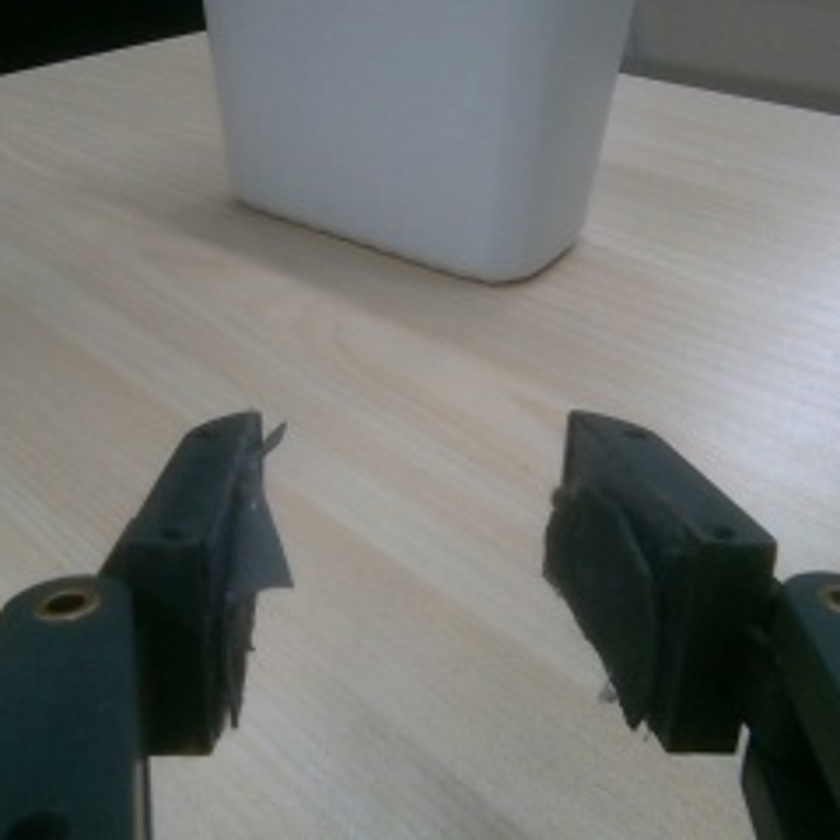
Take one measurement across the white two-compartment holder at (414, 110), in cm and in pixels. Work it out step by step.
Physical size ≈ 14.1 cm
Edge pixels: (225, 140), (600, 140)
Size in the image = 600 - 225 = 375 px
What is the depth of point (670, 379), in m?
0.226
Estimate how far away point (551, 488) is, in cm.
19.1
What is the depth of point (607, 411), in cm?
21.5
